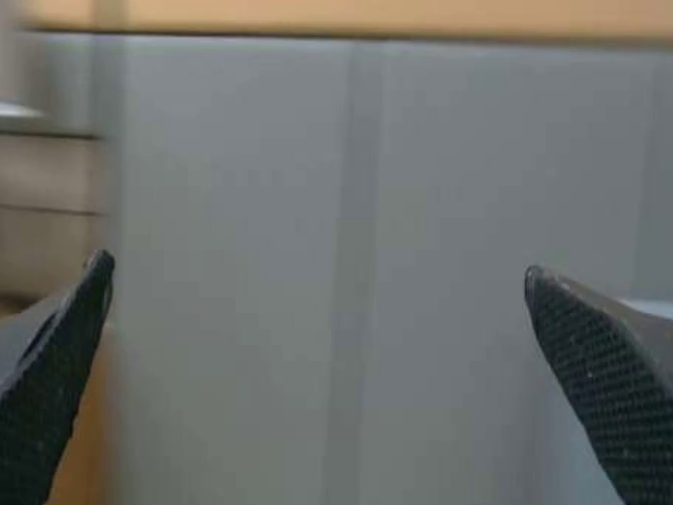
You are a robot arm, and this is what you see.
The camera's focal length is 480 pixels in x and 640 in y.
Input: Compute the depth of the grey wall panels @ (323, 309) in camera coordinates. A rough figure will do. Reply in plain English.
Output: From where the picture was taken, the grey wall panels @ (323, 309) are about 99 cm away.
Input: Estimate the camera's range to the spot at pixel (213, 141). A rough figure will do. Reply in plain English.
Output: The estimated depth of the spot at pixel (213, 141) from the camera is 100 cm.
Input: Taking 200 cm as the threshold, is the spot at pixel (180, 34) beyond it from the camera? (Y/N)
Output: N.
